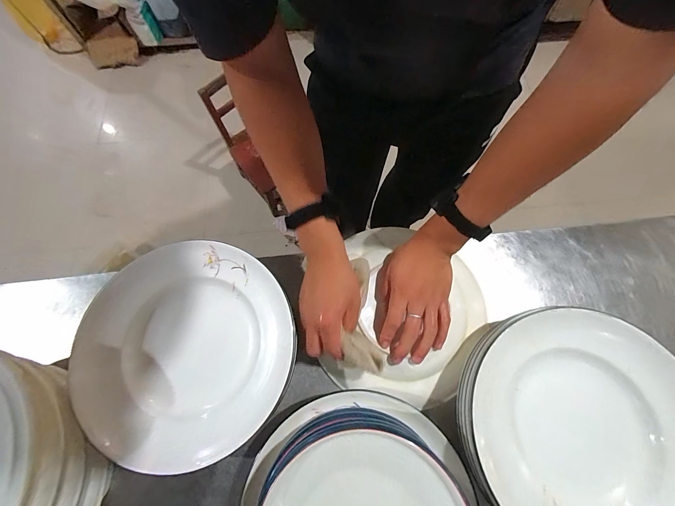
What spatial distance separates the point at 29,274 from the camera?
1181 millimetres

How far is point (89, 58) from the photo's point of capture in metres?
1.719

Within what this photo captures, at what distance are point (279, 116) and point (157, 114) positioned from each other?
173.9cm

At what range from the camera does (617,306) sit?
19.23 inches

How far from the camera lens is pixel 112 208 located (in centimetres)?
150.2

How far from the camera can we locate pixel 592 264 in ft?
1.680

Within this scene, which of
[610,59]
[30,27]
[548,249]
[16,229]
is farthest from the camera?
[30,27]

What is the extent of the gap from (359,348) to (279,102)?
322mm

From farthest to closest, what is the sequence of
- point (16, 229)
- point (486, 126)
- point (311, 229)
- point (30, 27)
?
point (30, 27)
point (16, 229)
point (486, 126)
point (311, 229)

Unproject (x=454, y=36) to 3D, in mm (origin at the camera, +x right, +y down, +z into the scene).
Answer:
(176, -325, 443)

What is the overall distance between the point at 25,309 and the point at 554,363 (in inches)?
37.96

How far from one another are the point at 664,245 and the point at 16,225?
2.099 meters

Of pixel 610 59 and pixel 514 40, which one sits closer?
pixel 610 59

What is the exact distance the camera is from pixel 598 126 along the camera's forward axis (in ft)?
0.866

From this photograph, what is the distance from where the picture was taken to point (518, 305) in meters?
0.498

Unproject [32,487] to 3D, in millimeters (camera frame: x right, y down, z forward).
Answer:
(-341, 262, 329)

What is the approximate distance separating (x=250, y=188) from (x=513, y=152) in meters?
1.350

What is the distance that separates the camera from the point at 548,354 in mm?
410

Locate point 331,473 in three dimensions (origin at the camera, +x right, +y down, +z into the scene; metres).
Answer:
(-0.007, 0.257, 0.344)

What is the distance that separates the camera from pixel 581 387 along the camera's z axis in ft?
1.323

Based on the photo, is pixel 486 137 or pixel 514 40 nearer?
pixel 514 40

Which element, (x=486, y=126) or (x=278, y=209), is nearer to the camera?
(x=486, y=126)

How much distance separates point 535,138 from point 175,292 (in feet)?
1.691
